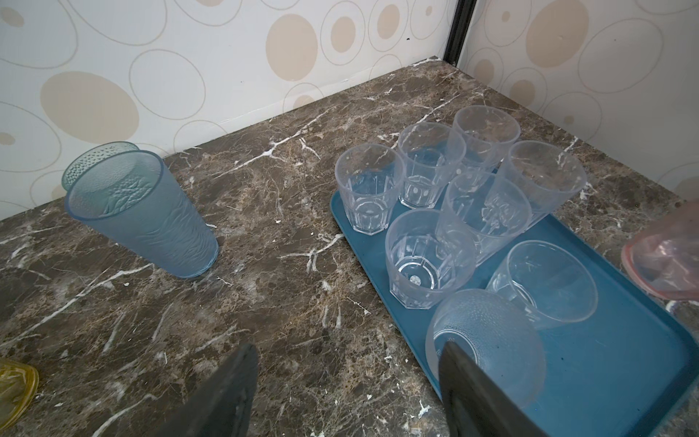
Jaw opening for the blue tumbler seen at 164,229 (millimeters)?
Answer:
82 mm
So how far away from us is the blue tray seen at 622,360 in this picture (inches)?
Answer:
10.1 in
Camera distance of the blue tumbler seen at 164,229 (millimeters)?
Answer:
248 mm
